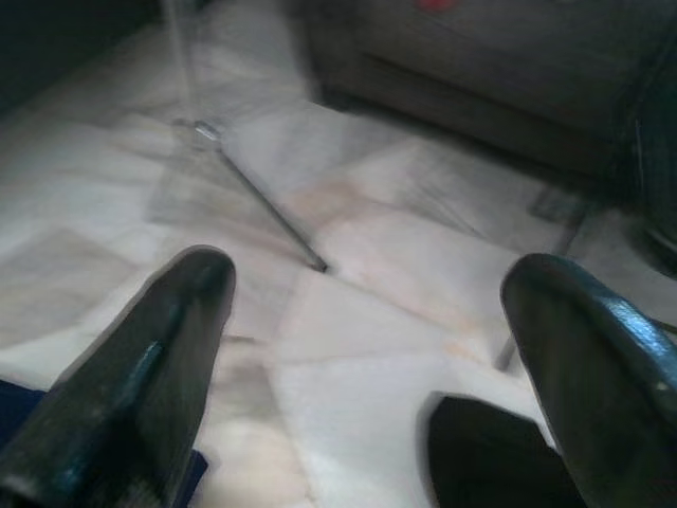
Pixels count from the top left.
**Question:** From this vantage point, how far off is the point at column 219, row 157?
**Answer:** About 745 mm

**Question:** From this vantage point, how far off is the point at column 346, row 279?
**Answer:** About 905 mm

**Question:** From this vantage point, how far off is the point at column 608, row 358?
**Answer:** About 68 mm

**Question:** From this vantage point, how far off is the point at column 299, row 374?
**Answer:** About 797 mm

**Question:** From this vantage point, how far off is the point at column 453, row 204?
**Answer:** About 1019 mm

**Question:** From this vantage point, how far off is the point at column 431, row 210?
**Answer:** About 1009 mm

